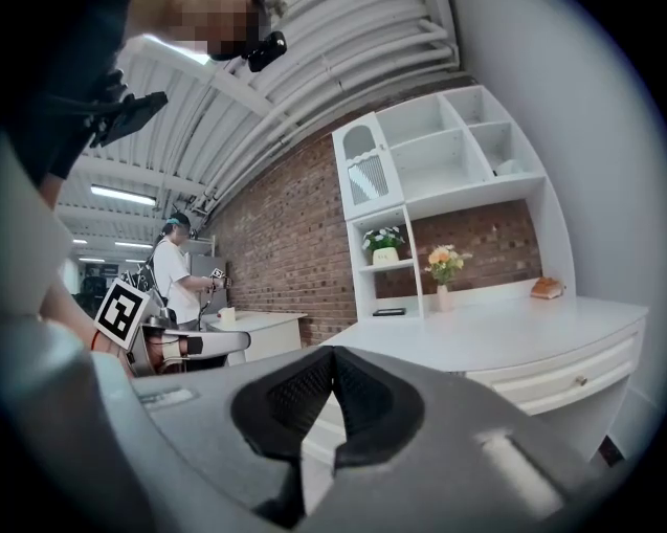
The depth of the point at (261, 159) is 1.57 meters.
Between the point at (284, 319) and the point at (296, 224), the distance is 0.84 meters.
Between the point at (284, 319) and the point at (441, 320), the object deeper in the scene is the point at (284, 319).
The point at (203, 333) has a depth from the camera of 0.14 meters.
